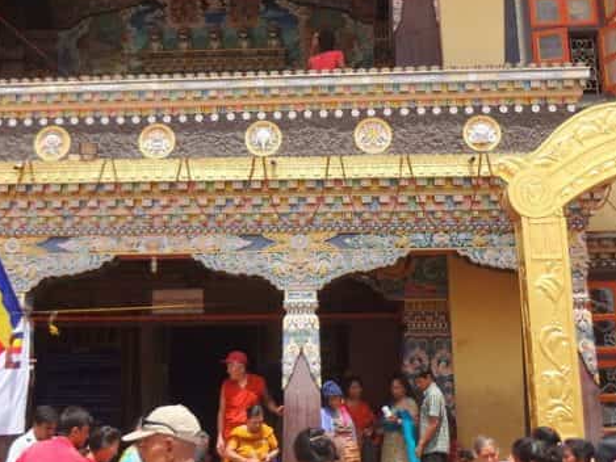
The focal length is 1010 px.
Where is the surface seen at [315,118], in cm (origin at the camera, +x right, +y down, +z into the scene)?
(9, -127, 1140)

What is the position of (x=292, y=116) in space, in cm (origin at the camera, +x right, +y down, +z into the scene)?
(-18, -130, 1140)

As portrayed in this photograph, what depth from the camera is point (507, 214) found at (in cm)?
988

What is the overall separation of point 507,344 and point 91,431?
6.66 metres

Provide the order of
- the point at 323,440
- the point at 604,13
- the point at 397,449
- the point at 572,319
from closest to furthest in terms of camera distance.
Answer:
the point at 323,440
the point at 572,319
the point at 397,449
the point at 604,13

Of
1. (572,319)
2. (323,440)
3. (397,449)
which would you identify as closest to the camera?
(323,440)

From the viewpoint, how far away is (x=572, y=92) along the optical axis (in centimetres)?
1123

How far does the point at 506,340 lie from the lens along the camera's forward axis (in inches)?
488

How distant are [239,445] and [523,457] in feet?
14.0

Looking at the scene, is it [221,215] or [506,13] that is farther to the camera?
[506,13]

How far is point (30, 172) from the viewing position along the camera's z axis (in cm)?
1097

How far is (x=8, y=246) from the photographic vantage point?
10.9 metres

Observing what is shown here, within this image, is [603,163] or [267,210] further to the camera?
[267,210]

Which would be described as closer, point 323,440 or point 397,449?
point 323,440

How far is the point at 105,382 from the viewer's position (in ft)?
47.7

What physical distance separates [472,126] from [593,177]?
8.07 feet

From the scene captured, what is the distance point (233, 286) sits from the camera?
14.6 m

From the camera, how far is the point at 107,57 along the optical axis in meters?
16.7

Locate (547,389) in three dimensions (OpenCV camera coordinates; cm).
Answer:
(199, 131, 874)

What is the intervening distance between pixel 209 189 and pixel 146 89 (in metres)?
1.44

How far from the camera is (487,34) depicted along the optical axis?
1285cm

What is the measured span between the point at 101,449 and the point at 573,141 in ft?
16.3

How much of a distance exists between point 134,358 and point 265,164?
195 inches
